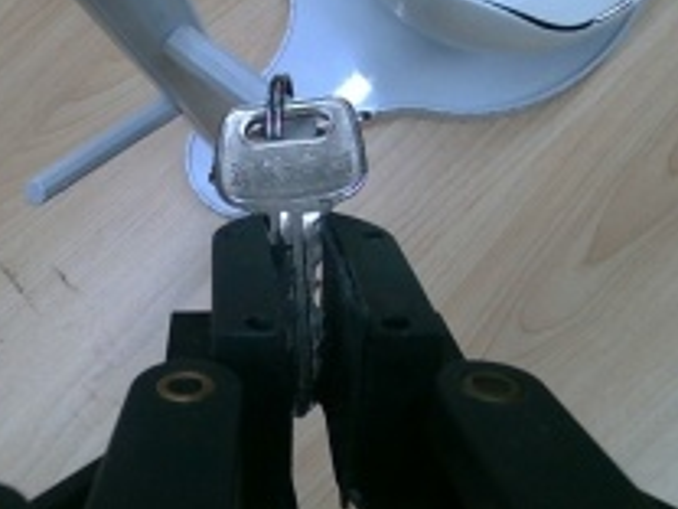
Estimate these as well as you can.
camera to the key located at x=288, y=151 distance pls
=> 12.0 cm
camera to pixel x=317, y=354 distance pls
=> 10.7 cm
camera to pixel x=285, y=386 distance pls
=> 8.3 cm
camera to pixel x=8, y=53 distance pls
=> 33.5 cm
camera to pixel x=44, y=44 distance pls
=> 33.6 cm
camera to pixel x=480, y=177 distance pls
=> 34.4 cm
